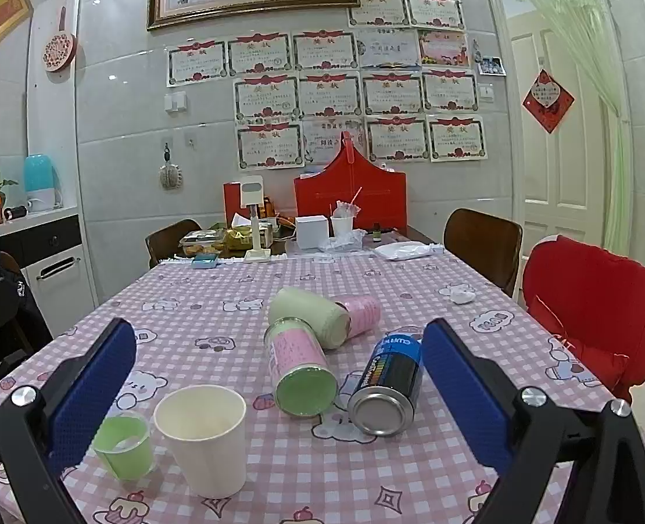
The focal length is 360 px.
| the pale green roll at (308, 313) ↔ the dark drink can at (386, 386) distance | 20cm |
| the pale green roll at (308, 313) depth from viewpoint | 49cm |
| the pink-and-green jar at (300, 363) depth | 35cm |
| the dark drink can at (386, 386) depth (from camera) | 31cm |
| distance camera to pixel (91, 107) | 131cm |
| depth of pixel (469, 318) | 56cm |
